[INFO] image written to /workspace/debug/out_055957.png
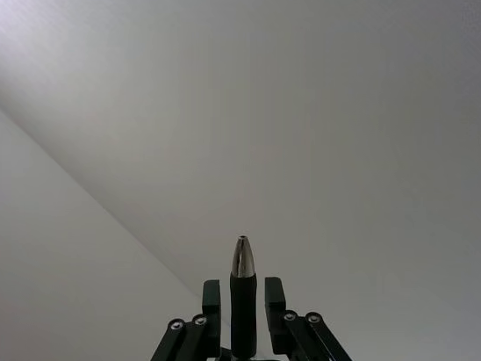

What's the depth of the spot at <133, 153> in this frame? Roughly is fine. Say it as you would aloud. fifty-nine centimetres
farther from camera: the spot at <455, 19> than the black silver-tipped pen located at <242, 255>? yes
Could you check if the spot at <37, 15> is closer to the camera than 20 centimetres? no
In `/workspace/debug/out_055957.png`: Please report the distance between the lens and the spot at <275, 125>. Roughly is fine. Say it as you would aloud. thirty-six centimetres
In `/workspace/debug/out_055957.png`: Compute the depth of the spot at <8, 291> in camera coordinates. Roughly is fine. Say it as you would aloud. sixty-nine centimetres
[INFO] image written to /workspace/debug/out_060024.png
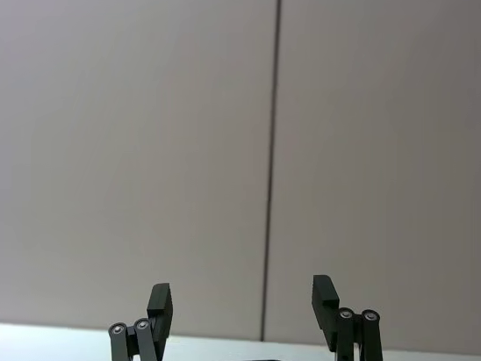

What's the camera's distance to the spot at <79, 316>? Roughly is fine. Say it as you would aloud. forty-six centimetres
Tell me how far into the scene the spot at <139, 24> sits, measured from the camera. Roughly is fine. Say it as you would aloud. thirty-seven centimetres
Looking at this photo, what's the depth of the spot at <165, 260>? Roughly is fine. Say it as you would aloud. forty-three centimetres
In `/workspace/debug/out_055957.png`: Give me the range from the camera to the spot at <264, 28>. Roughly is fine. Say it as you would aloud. thirty centimetres
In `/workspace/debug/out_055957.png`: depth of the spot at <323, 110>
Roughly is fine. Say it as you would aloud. thirty-one centimetres
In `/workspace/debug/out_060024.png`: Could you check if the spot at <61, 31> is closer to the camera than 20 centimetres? no
